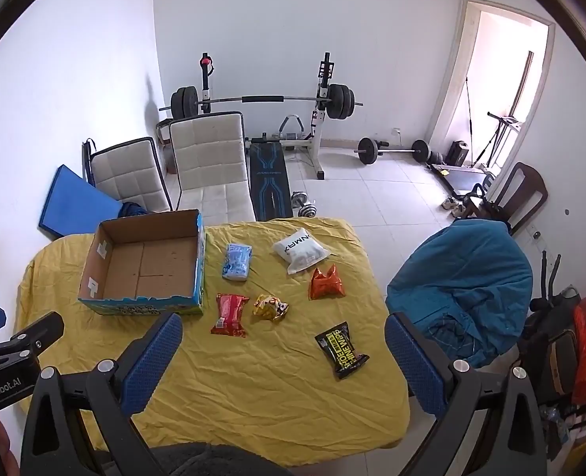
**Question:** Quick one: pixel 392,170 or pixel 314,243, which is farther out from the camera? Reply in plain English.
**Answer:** Of pixel 314,243 and pixel 392,170, the one with the larger depth is pixel 392,170.

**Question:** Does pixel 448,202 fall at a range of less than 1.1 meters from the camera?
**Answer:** No

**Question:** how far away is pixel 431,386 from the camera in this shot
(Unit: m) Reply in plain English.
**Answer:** Looking through the camera, pixel 431,386 is about 0.070 meters away.

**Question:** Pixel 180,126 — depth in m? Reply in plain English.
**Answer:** Pixel 180,126 has a depth from the camera of 1.065 meters.

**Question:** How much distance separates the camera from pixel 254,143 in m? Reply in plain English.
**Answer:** Pixel 254,143 appears at a camera distance of 2.091 meters.

